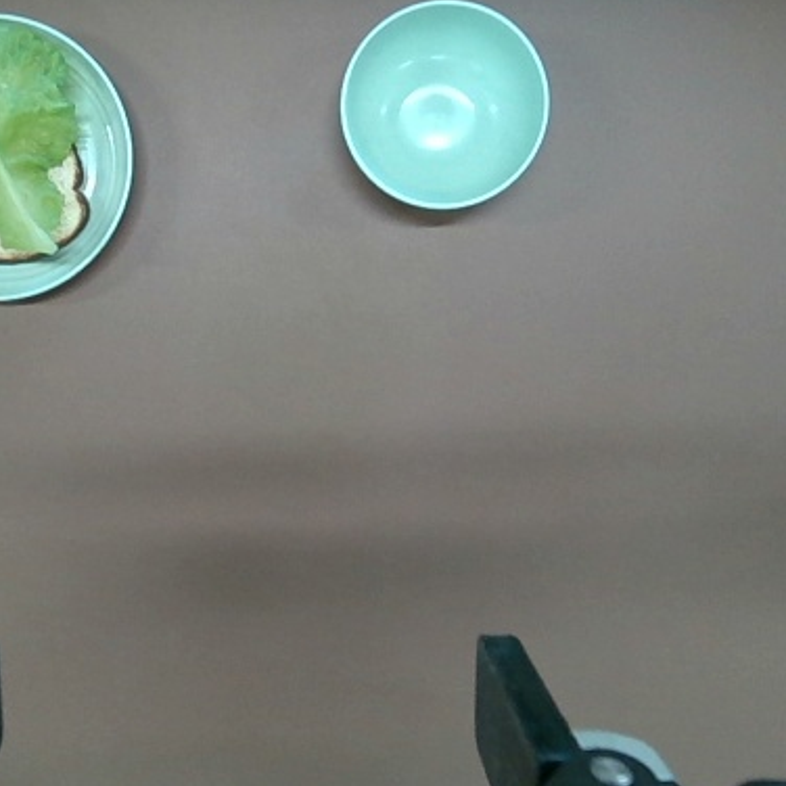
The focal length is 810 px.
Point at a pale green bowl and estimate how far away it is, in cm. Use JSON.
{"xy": [444, 93], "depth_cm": 56.5}
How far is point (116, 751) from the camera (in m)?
0.620
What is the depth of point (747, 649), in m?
0.597
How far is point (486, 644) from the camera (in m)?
0.142
